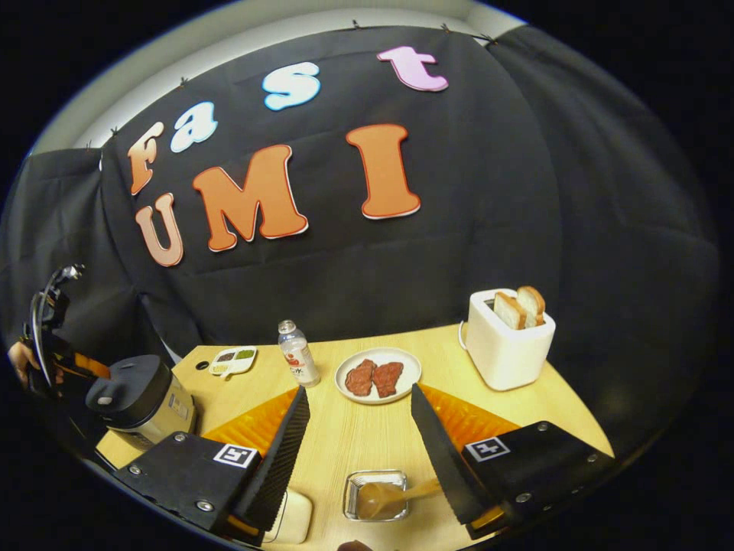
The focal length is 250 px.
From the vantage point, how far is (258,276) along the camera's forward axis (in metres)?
0.715

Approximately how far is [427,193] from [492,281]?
1.161 feet

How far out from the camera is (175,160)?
1.893 ft

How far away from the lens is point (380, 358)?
1.969 ft

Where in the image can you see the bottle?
[297,353]

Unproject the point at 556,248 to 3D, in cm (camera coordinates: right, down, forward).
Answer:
(63.1, -10.5, 62.9)

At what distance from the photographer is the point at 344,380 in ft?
1.751

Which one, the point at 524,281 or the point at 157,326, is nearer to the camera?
the point at 524,281

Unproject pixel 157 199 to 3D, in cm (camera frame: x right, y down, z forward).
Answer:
(-78.0, -33.4, 62.5)

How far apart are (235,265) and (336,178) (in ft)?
1.440

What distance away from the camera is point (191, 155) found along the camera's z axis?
576mm

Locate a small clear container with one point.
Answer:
(375, 493)

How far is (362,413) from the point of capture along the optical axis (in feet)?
1.394

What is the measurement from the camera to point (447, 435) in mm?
80

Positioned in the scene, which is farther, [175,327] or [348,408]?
[175,327]

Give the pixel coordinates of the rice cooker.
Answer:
[141, 398]

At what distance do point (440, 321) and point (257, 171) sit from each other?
758 millimetres

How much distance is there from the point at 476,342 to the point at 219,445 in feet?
1.789

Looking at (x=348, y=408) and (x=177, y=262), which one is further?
(x=177, y=262)

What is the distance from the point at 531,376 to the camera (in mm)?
374
